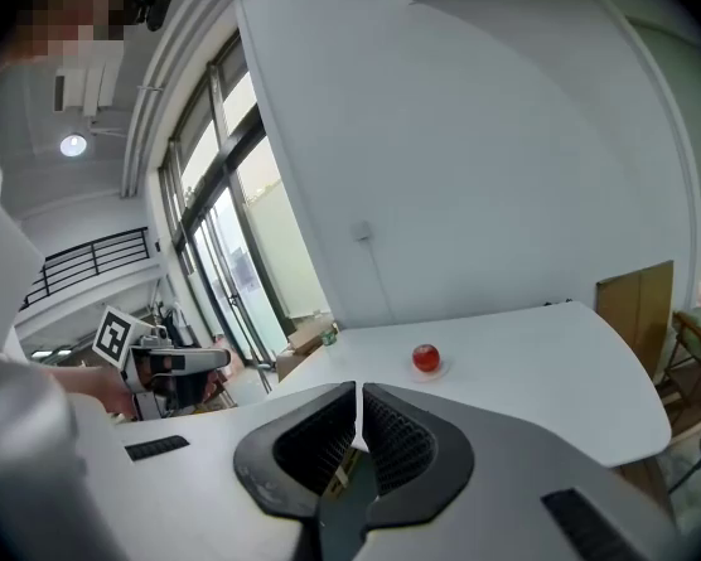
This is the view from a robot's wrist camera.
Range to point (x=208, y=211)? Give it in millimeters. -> About 2070 mm.
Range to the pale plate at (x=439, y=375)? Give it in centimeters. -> About 46.3 cm.
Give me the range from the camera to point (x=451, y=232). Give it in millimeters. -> About 729 mm.
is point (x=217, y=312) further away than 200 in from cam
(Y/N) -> N.
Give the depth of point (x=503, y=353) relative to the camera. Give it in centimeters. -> About 41.4 cm.
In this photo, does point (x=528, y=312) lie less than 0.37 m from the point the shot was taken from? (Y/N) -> N.
